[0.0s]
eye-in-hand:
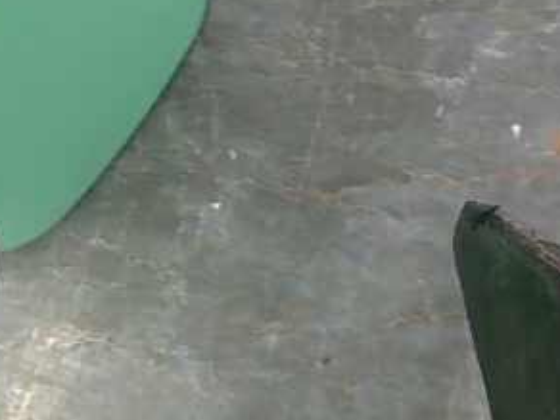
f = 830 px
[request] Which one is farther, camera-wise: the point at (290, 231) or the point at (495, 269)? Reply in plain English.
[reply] Measured from the camera, the farther of the point at (290, 231) and the point at (495, 269) is the point at (290, 231).
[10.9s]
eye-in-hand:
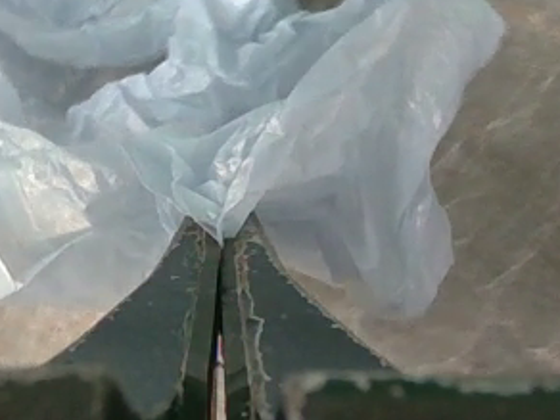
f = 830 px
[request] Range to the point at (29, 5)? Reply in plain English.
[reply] The range from the camera to the point at (29, 5) is 6.4 in.
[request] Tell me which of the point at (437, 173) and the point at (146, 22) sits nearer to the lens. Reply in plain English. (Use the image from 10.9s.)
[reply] The point at (437, 173) and the point at (146, 22) differ in depth, and the closer of them is the point at (146, 22).
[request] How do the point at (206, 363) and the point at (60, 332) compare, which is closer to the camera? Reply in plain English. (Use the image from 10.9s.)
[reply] Between the point at (206, 363) and the point at (60, 332), the one closer to the camera is the point at (206, 363).
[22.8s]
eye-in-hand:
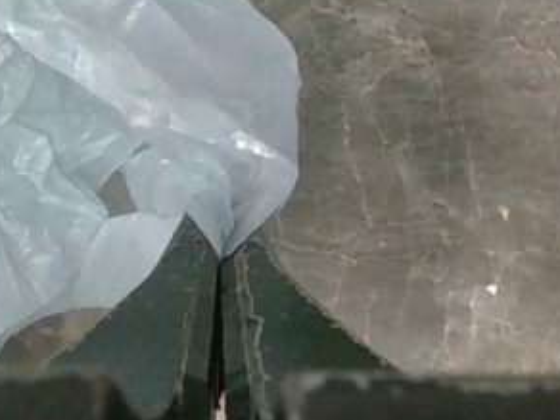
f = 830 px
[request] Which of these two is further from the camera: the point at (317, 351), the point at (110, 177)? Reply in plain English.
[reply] Comparing the point at (110, 177) and the point at (317, 351), the more distant object is the point at (110, 177).
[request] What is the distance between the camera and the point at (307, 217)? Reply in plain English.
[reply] In this image, the depth of the point at (307, 217) is roughly 11.0 in.
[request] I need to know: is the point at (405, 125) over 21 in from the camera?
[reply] no
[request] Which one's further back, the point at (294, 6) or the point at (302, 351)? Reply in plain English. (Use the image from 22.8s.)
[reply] Of the point at (294, 6) and the point at (302, 351), the more distant from the viewpoint is the point at (294, 6).
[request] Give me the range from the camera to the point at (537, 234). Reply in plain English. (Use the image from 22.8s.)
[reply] In camera coordinates, the point at (537, 234) has a depth of 10.5 in.
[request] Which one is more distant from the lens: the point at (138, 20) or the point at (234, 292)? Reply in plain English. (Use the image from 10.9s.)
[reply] Between the point at (138, 20) and the point at (234, 292), the one lying at greater depth is the point at (138, 20).
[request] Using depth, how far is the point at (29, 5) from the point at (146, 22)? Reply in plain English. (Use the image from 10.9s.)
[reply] The point at (146, 22) lies at a distance from the point at (29, 5) of about 1.0 in.
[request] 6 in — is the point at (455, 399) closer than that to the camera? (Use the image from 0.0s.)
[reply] no
